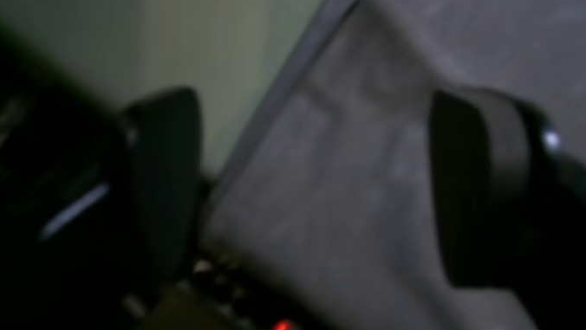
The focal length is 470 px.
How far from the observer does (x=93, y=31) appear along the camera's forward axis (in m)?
0.196

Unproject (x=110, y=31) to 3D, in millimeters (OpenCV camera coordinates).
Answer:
(-75, -55, 197)

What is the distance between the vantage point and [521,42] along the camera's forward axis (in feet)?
0.676

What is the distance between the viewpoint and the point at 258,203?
0.196 metres

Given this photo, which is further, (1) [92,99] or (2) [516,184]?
(1) [92,99]

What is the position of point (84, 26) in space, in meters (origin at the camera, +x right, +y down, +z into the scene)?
(-0.085, -0.057, 0.196)

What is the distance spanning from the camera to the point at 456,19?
205 mm

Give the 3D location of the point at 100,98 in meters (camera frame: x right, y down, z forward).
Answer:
(-0.078, -0.027, 0.195)

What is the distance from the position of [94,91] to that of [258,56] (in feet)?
0.223

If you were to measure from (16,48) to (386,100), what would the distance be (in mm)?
154

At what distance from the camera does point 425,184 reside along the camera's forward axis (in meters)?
0.201

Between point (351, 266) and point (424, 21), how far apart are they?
0.367 ft

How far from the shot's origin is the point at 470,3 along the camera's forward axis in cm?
20.6

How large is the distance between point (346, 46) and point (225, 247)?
99 millimetres

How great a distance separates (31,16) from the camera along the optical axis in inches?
7.67

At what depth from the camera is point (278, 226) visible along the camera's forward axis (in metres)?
0.196

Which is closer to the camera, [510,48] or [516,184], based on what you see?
[516,184]

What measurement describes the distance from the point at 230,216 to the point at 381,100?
81mm

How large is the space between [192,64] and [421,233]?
12.0cm

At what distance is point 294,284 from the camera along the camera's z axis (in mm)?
195
